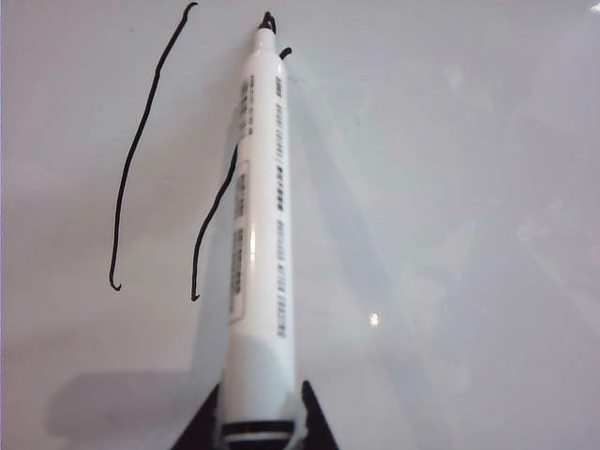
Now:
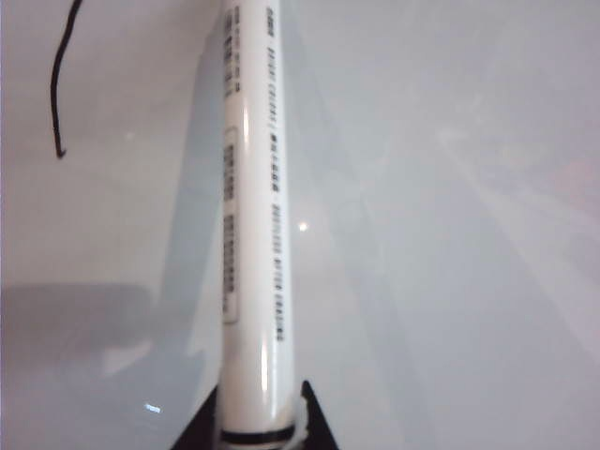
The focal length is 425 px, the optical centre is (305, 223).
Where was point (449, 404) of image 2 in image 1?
out of view
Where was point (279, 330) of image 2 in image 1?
moved
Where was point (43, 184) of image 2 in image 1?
[178, 322]
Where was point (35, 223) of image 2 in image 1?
[166, 353]
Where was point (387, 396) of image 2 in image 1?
out of view
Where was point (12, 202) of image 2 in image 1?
[151, 335]
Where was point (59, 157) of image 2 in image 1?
[194, 301]
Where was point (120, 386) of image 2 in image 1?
out of view
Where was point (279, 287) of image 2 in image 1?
moved
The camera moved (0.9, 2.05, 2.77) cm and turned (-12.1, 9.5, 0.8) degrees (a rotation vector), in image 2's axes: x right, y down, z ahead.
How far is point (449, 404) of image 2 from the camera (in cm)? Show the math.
Same point in image 1: out of view, so can't triangulate
Depth ≈ 21.1 cm
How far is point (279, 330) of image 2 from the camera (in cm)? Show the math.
Same point in image 1: it moved, so can't triangulate
Depth ≈ 9.1 cm
